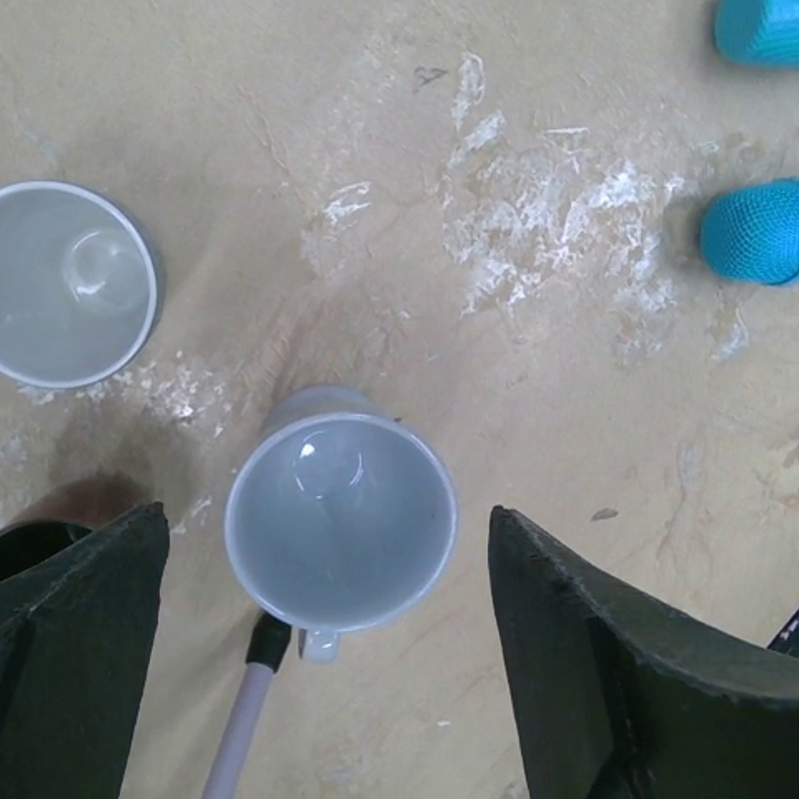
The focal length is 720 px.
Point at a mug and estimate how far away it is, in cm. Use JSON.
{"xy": [342, 503], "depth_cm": 33.3}
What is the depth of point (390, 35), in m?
0.313
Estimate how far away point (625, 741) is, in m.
0.075
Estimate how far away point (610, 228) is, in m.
0.346
